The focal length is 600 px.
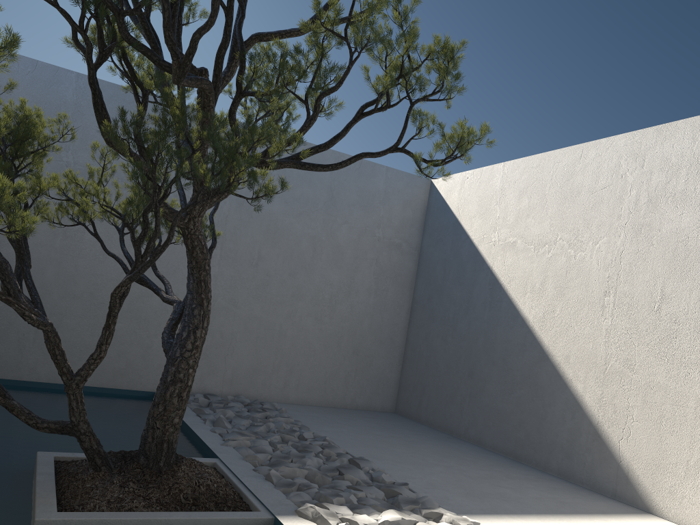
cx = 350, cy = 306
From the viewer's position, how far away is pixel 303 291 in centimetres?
642

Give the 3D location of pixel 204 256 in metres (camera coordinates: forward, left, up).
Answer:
(3.06, 0.74, 0.25)

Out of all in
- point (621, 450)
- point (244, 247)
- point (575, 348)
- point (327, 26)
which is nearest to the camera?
point (327, 26)

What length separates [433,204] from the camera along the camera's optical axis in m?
6.97

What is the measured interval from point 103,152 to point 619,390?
381 centimetres

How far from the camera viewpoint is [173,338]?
302cm

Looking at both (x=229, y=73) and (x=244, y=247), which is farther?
(x=244, y=247)

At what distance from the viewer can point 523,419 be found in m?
5.21

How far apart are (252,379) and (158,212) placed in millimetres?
3922

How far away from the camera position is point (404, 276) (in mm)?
6983

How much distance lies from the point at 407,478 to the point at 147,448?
1.77m

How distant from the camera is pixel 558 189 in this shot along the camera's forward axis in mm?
5272

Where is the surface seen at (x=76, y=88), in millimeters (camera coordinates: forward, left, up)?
(5346, 2420, 1926)

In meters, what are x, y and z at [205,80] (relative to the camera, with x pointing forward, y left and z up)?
(2.44, 0.58, 0.91)

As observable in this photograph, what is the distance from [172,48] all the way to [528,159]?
426 cm

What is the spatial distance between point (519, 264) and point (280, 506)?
3.48 meters

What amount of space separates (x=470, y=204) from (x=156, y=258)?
177 inches

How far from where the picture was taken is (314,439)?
4.64 m

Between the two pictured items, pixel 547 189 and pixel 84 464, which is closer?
pixel 84 464

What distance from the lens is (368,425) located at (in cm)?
581

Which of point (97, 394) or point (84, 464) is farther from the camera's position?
point (97, 394)

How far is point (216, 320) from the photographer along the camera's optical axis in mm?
6013

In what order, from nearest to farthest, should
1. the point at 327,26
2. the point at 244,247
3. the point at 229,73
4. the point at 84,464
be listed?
the point at 327,26 → the point at 229,73 → the point at 84,464 → the point at 244,247
